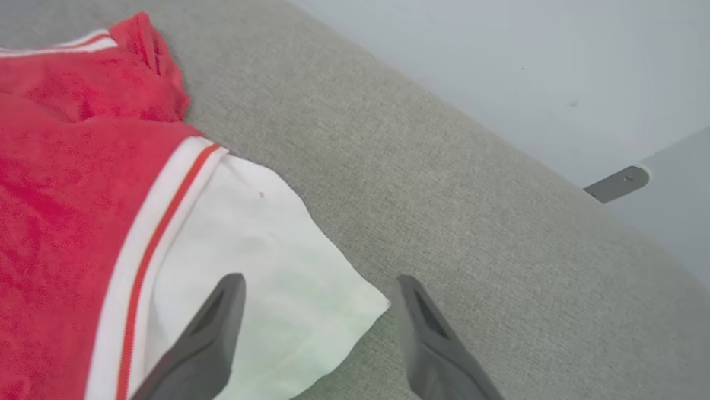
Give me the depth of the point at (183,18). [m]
0.266m.

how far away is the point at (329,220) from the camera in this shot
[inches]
8.4in.

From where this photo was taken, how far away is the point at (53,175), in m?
0.161m.

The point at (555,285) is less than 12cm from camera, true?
No.

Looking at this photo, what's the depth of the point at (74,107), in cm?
18.6cm.

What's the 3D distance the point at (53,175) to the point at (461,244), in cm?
21.9cm.

